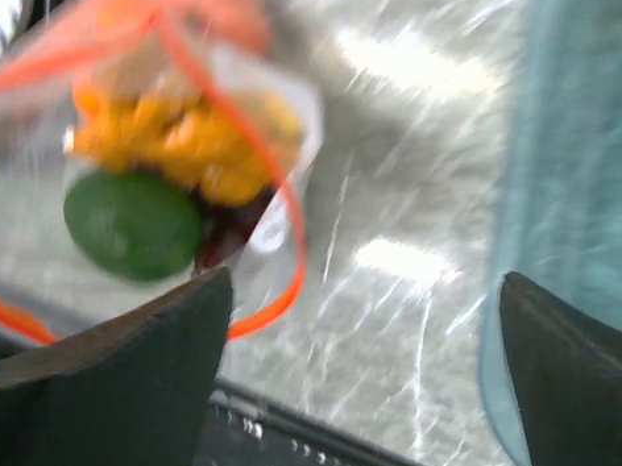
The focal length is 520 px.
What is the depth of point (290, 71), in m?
0.373
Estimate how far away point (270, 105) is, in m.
0.285
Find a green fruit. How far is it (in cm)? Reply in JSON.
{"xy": [135, 225], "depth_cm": 28.7}
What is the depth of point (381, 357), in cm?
37.7
